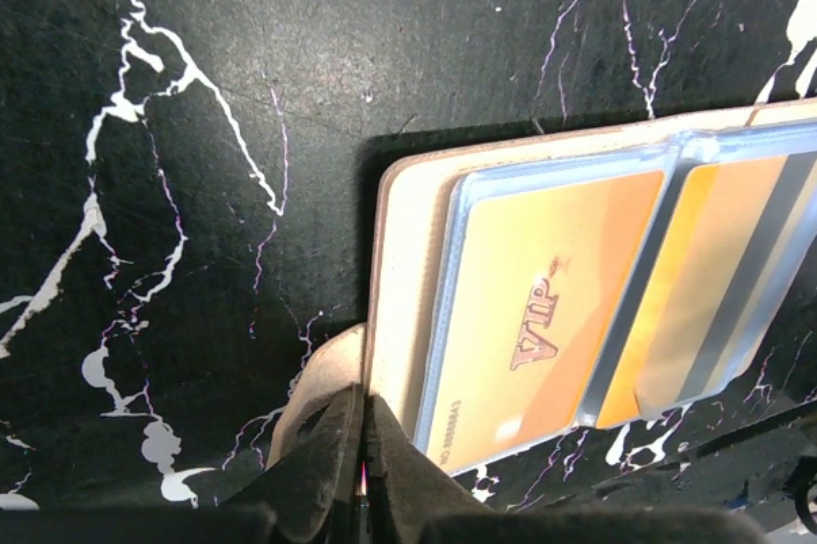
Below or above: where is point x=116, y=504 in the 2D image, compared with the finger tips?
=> In the 2D image, point x=116, y=504 is below the finger tips.
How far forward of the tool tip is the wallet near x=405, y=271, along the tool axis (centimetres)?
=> Still 0.7 centimetres.
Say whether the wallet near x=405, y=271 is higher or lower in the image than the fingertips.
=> The wallet near x=405, y=271 is higher in the image.
